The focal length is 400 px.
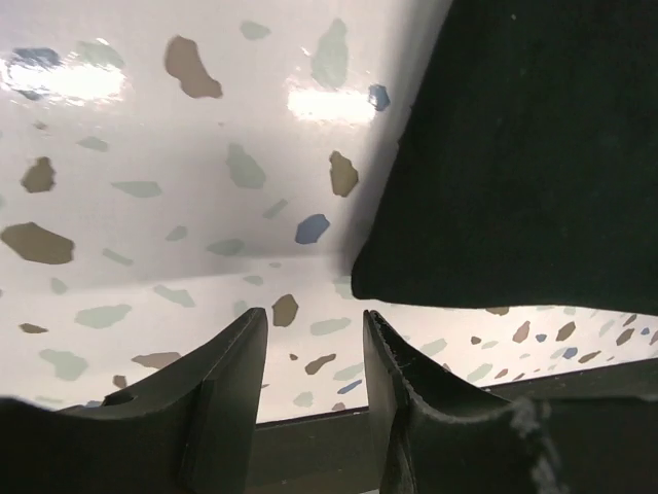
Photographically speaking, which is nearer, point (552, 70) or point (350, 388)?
point (552, 70)

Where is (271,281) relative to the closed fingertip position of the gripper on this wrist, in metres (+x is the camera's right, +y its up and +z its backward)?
(-0.019, 0.011, -0.026)

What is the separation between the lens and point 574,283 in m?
0.212

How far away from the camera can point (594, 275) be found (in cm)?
21.2

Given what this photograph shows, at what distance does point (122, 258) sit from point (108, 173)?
3.5 centimetres

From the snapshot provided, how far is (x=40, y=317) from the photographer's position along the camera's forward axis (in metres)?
0.152

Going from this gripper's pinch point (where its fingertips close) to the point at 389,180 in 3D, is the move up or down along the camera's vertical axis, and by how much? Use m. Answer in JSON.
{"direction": "up", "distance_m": 0.052}

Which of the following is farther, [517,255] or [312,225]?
[517,255]

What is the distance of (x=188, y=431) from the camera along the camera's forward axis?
65 millimetres

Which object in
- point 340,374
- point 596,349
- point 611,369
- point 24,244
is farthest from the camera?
point 611,369

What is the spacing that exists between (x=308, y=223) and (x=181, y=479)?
0.111 metres

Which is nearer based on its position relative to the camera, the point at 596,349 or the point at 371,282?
the point at 371,282

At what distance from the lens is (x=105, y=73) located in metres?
0.112

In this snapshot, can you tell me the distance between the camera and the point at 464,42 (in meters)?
0.129

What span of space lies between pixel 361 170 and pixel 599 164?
0.104 m

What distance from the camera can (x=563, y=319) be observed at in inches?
10.33

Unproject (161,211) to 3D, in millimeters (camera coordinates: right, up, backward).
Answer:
(-61, 14, -141)

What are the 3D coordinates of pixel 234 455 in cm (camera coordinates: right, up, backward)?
(-2.4, -5.0, -9.6)

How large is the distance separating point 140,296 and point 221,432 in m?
0.094

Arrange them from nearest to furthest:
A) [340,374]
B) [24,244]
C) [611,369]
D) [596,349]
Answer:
1. [24,244]
2. [340,374]
3. [596,349]
4. [611,369]

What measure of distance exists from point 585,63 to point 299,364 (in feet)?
0.595

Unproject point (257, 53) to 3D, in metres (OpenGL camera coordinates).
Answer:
(-0.024, 0.060, -0.120)

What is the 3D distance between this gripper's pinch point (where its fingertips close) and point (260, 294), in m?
0.038

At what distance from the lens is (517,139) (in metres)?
0.151

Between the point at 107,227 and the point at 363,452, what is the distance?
22.7 centimetres

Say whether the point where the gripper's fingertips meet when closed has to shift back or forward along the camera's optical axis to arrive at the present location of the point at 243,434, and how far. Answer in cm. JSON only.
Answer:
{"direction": "back", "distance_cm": 4.3}

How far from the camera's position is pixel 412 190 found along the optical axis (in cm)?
15.7
